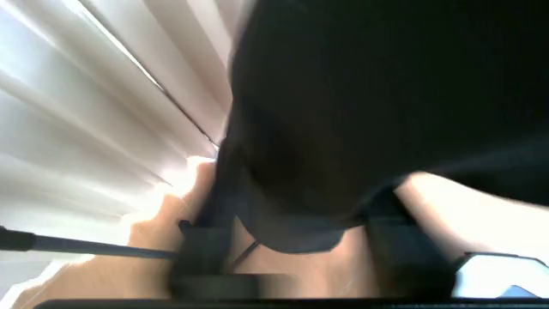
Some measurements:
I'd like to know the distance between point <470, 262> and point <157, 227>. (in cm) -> 115.7 centimeters
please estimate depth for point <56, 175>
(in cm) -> 84.8 centimeters
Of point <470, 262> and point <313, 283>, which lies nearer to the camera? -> Point <470, 262>
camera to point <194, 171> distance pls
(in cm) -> 132.7 centimeters
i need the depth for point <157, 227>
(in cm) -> 123.9 centimeters
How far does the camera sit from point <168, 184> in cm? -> 126.7 centimeters
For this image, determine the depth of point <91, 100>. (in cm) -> 76.7 centimeters
